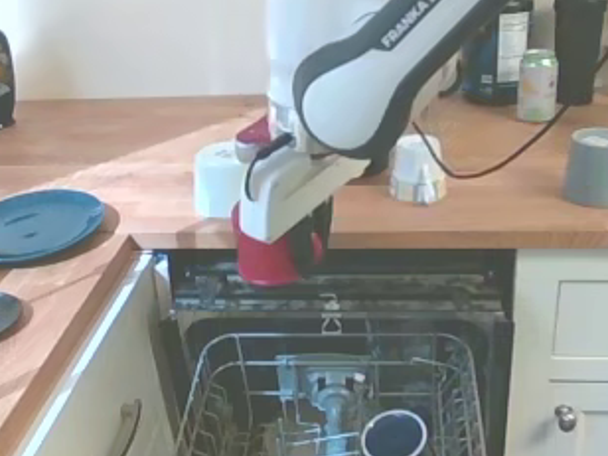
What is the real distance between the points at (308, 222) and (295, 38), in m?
0.215
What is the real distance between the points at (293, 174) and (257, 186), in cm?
4.0
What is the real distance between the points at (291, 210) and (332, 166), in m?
0.073
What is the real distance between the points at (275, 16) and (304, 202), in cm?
19.4
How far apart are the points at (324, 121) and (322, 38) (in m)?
0.112
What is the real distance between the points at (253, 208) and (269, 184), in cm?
3.3
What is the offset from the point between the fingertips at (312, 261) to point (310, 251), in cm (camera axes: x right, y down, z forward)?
-0.4, -1.4, -2.8
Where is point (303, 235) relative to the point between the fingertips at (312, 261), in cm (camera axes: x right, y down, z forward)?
-1.3, -3.2, -3.7
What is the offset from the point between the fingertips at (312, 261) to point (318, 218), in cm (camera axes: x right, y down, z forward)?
0.4, -5.1, -4.5
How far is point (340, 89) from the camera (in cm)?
61.3
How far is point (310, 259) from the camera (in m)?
0.881
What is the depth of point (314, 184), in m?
0.809
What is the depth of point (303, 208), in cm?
80.6
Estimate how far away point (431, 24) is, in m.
0.569
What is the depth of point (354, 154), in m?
0.648
